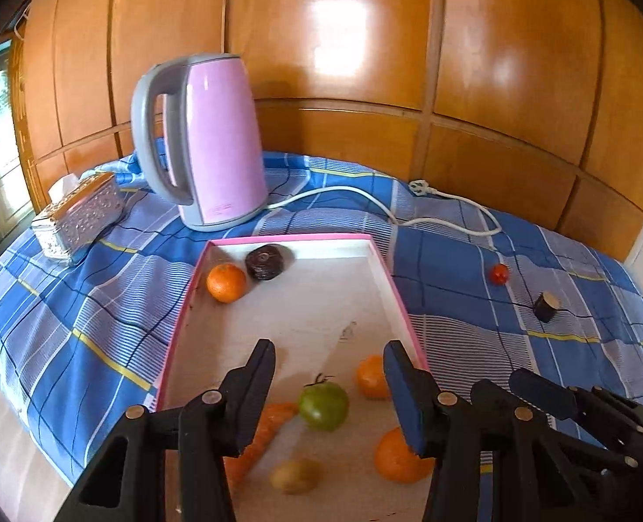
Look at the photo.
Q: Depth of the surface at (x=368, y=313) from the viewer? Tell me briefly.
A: The camera depth at the surface at (x=368, y=313) is 245 millimetres.
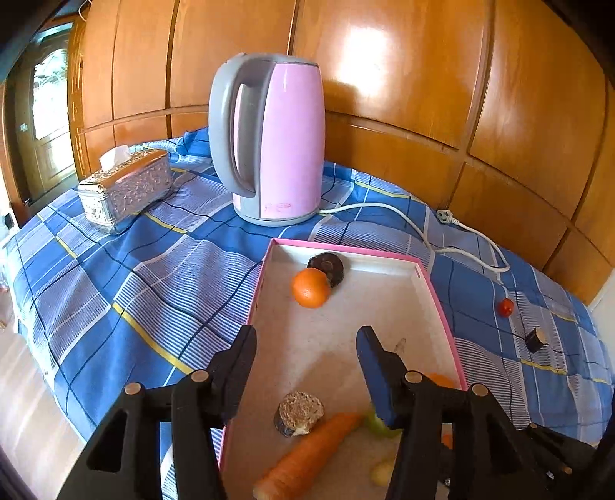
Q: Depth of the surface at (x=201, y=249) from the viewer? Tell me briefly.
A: The camera depth at the surface at (x=201, y=249) is 284 millimetres.
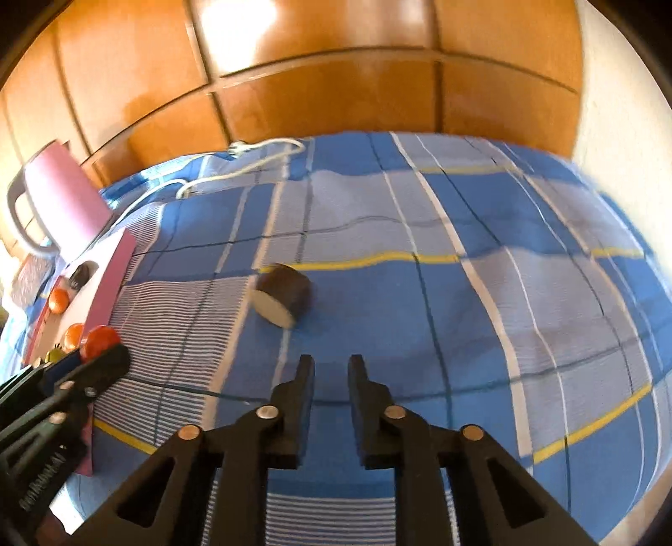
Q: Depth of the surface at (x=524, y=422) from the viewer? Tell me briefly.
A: The camera depth at the surface at (x=524, y=422) is 95 millimetres.
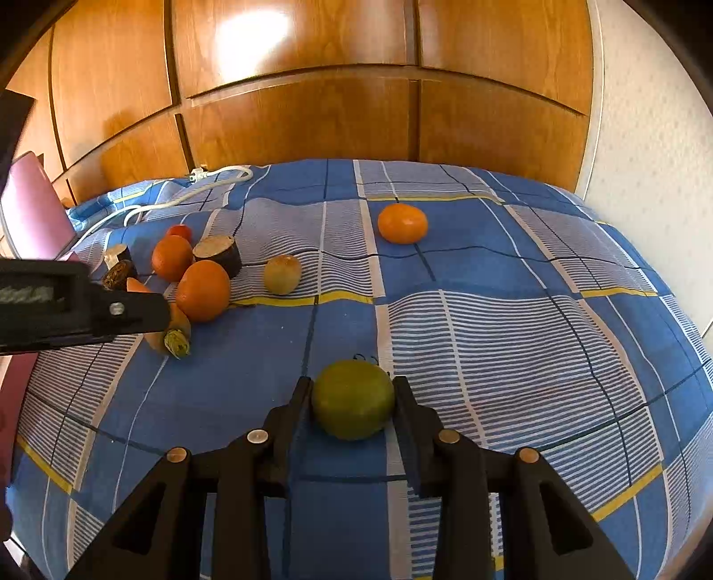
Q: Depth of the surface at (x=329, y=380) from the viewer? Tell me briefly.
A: The camera depth at the surface at (x=329, y=380) is 103 millimetres.
